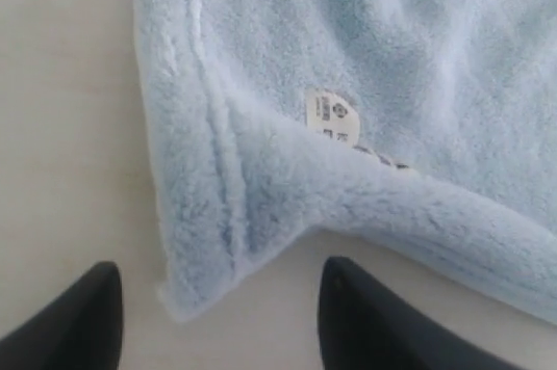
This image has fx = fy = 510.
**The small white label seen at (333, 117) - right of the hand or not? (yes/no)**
Yes.

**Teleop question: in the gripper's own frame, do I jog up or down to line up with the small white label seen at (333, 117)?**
Up.

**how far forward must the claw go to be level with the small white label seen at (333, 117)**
~7.9 centimeters.

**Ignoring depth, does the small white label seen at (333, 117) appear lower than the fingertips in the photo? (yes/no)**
No.

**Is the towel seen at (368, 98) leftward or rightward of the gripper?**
Right.

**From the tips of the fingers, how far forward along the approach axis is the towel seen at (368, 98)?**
~8.9 centimeters.

